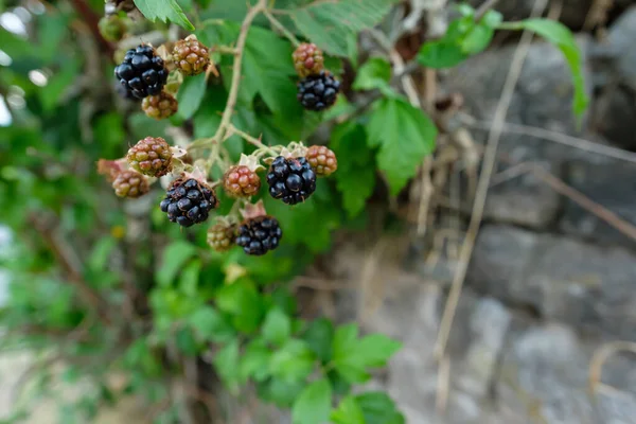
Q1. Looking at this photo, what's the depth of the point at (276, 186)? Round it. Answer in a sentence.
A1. In this image, the depth of the point at (276, 186) is roughly 6 in.

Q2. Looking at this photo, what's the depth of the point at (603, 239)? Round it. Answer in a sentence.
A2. In this image, the depth of the point at (603, 239) is roughly 11 in.

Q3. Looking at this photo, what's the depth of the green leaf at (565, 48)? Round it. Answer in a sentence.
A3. In this image, the depth of the green leaf at (565, 48) is roughly 9 in.

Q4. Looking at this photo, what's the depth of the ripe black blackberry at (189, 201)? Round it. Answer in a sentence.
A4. In this image, the depth of the ripe black blackberry at (189, 201) is roughly 6 in.

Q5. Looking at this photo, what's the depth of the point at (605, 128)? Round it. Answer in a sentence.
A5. In this image, the depth of the point at (605, 128) is roughly 11 in.

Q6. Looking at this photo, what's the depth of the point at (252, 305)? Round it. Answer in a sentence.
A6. In this image, the depth of the point at (252, 305) is roughly 13 in.

